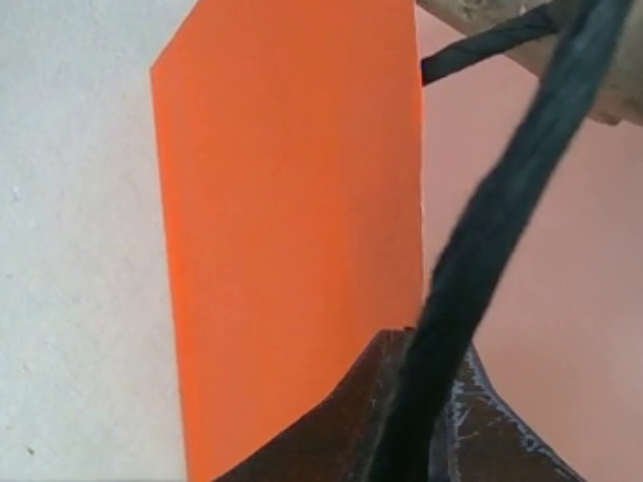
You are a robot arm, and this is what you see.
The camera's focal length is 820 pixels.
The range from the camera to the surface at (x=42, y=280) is 0.367 meters.
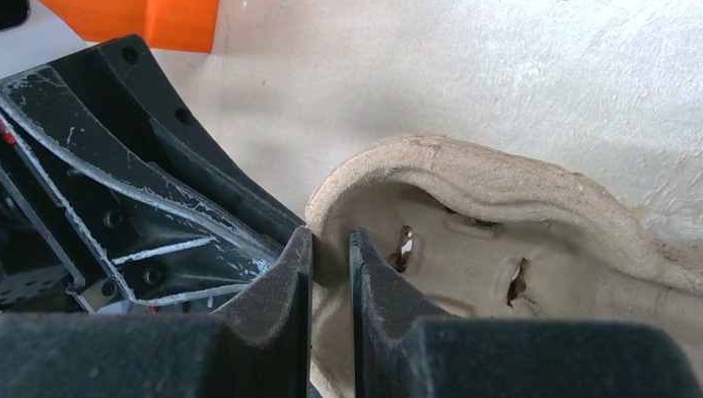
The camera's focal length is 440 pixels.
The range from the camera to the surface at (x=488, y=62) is 0.223 meters.
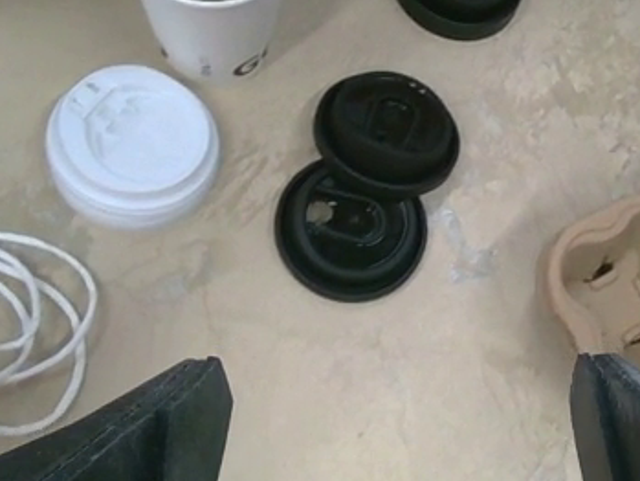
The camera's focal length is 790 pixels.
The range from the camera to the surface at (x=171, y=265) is 0.454 meters.
